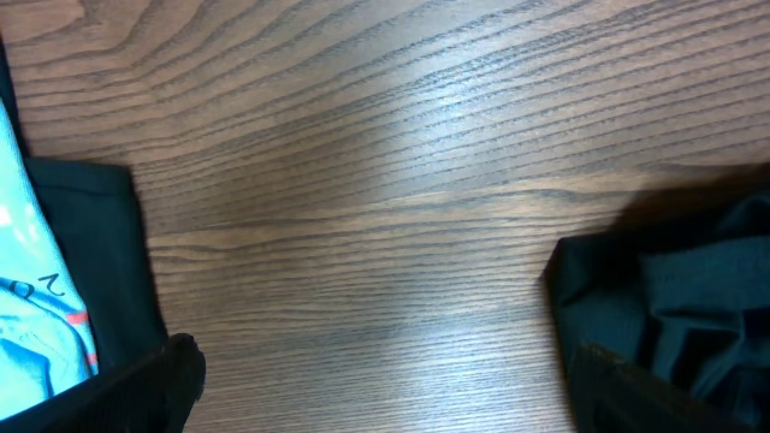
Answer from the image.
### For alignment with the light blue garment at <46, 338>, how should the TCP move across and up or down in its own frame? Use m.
0.184 m left; 0.079 m down

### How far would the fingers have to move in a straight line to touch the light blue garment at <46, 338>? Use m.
0.219 m

